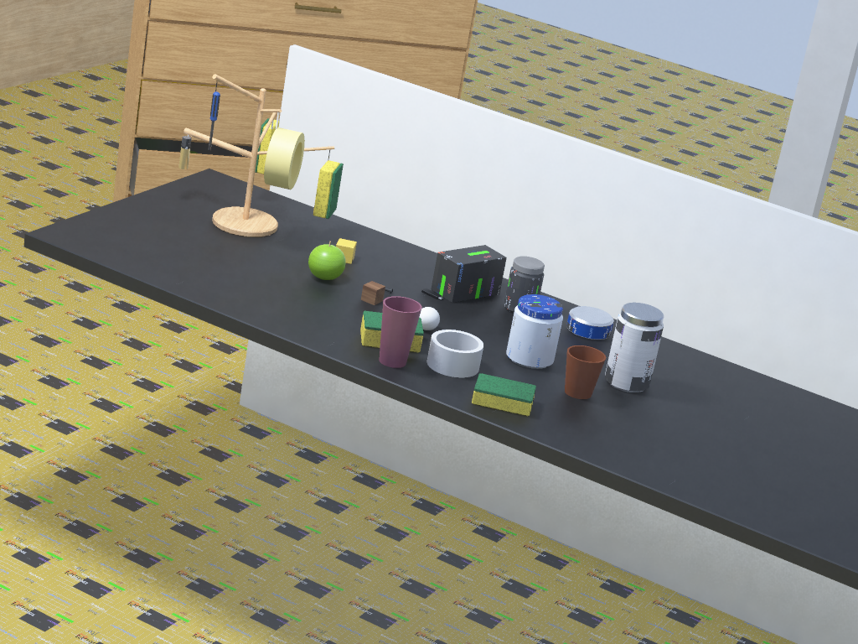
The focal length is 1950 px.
Along the camera's viewing axis, the jar near (634, 347) is 3.42 m out.
The estimated depth of the box near (468, 273) from the camera is 3.69 m.
Of the two, the sponge near (503, 394) and point (188, 137), the one nearest the camera is the sponge near (503, 394).
The screwdriver near (214, 114) has a depth from the camera of 3.69 m.
From where the picture was taken, point (463, 257) is about 3.70 m away.
Looking through the camera, point (279, 100) is about 5.29 m away.
From where the picture was taken, point (297, 134) is about 3.71 m away.
